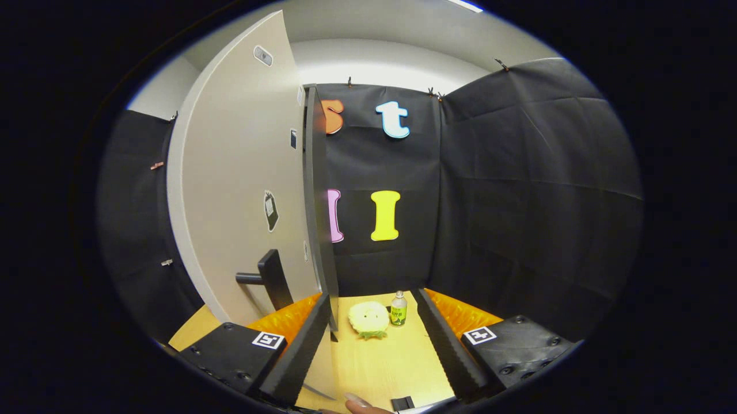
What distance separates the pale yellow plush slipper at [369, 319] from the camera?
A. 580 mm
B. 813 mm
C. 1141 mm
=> A.
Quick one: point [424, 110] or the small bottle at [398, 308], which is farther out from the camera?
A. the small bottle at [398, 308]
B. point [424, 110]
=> B.
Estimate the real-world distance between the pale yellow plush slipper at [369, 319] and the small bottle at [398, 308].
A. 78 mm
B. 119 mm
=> B.
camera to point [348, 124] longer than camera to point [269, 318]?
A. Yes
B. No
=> A.
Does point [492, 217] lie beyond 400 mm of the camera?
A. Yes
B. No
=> A.
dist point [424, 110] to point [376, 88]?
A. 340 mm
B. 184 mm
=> A.
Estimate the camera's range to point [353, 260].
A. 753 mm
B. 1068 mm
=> B.
